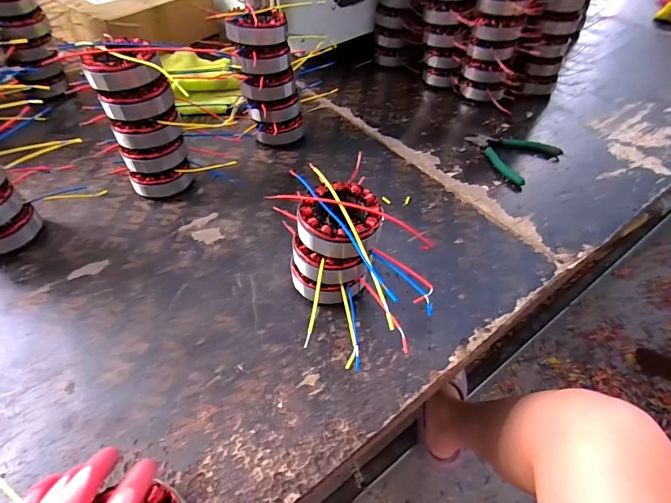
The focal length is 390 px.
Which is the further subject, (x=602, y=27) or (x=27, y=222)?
(x=602, y=27)

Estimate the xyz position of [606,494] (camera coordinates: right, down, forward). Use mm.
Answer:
(213, 191, 311)

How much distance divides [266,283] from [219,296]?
5.7cm

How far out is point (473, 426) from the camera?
52.9cm

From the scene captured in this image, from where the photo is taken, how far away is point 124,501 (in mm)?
261

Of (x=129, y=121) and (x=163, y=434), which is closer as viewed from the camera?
(x=163, y=434)

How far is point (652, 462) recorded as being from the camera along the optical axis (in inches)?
12.35

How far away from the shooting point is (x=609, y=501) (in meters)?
0.308

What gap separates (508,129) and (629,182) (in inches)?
8.24

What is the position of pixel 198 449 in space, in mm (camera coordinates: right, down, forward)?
(-122, 178, 351)

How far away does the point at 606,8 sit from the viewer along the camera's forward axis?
105.6cm

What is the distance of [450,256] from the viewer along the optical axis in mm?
512

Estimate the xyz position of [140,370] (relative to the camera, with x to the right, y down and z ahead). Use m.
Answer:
(-0.199, 0.122, 0.400)

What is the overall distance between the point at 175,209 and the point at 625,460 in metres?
0.575

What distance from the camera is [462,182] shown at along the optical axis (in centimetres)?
60.4

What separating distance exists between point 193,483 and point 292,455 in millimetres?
86

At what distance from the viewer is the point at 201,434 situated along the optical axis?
0.361 meters

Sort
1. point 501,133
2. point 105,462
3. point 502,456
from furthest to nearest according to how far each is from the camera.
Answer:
point 501,133, point 502,456, point 105,462

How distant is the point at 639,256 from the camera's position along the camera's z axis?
4.047 feet

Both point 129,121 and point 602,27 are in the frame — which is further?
point 602,27

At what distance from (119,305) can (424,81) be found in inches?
28.40

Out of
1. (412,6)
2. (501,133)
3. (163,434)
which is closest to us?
(163,434)

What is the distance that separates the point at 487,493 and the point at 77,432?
0.768 meters
